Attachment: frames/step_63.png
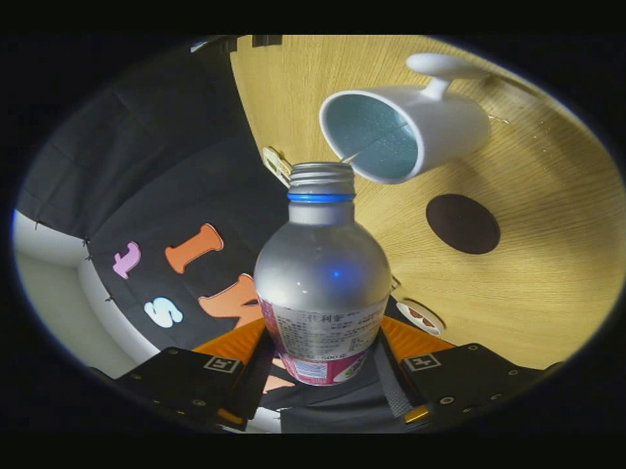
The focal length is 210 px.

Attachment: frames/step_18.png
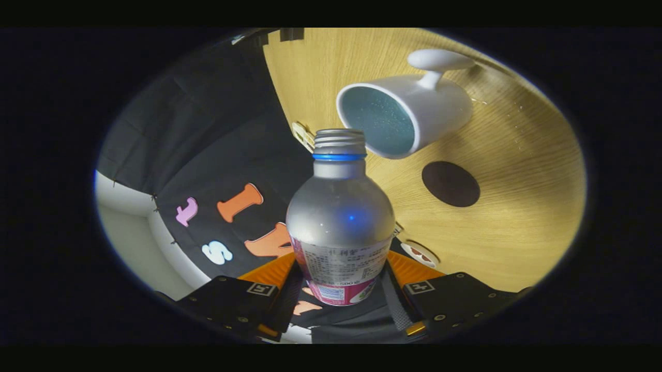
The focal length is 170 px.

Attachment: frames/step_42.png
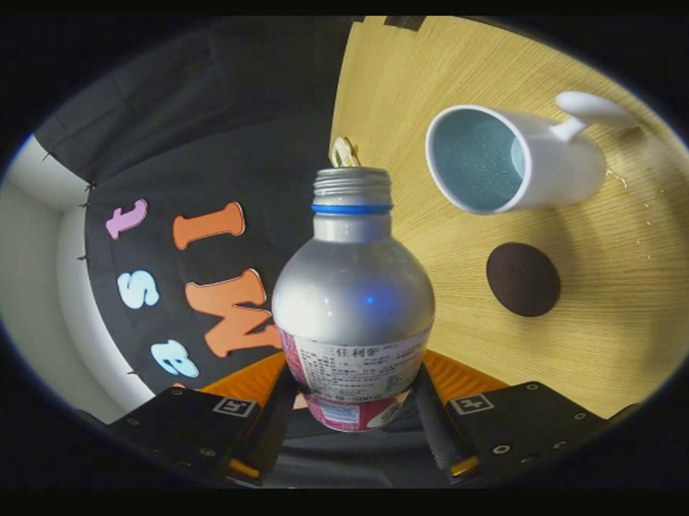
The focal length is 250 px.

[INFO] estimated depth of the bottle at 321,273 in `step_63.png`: 75mm
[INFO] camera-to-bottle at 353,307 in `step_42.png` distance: 75mm
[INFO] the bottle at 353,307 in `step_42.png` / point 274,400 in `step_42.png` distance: 58mm
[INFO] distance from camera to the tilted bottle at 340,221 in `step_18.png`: 76mm
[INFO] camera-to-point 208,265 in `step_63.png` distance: 631mm
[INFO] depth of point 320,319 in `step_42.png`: 76mm
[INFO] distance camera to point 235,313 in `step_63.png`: 636mm
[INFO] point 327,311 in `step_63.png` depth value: 74mm
